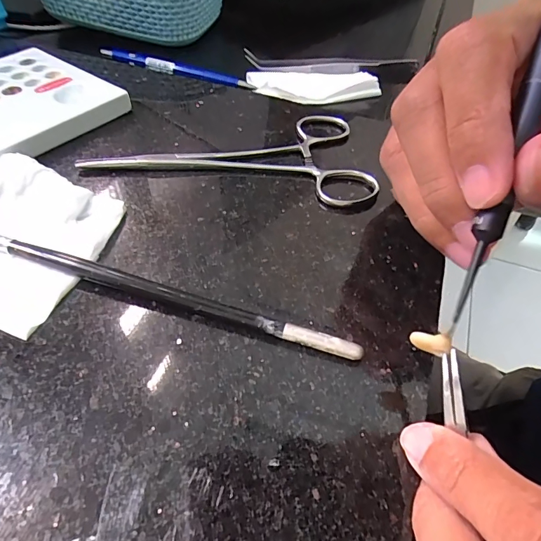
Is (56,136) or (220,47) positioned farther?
(220,47)

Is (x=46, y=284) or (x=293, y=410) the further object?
(x=46, y=284)

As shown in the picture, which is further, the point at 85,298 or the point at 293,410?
the point at 85,298

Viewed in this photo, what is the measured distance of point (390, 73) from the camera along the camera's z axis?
13.59 inches

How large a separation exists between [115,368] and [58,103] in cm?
17.3

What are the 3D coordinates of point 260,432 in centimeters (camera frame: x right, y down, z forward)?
(-0.3, 5.0, 12.6)

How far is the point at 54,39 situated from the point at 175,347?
38.2cm

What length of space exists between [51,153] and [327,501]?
0.674 ft

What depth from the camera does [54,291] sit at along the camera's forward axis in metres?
0.15

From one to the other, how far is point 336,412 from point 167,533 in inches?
2.33

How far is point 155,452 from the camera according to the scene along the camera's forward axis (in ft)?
0.39

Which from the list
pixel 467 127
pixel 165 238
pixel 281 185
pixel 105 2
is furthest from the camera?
pixel 105 2

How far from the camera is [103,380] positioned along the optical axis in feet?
0.44

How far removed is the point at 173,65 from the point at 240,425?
11.36 inches

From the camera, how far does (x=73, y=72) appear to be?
0.25 m

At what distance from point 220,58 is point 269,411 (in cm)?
36.6

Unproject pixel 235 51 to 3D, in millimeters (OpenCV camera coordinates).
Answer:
(-36, -221, 406)

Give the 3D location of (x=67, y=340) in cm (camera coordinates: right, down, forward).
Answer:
(-7.2, 2.5, 14.3)

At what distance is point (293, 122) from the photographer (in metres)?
0.24

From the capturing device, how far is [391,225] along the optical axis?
18.9cm

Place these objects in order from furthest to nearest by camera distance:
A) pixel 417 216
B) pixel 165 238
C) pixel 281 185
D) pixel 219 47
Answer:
1. pixel 219 47
2. pixel 281 185
3. pixel 165 238
4. pixel 417 216

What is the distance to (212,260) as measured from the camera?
0.558ft

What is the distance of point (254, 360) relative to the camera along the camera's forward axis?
141mm
